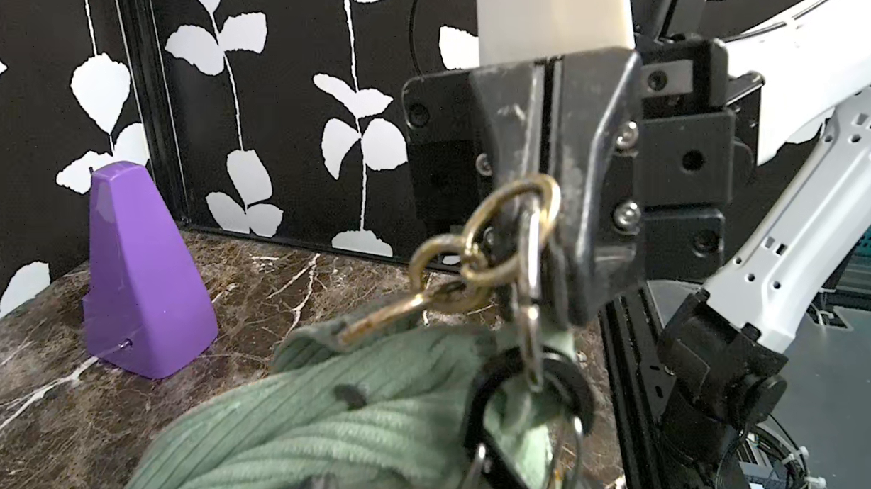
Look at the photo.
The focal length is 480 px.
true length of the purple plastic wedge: 190 millimetres
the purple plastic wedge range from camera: 470 millimetres
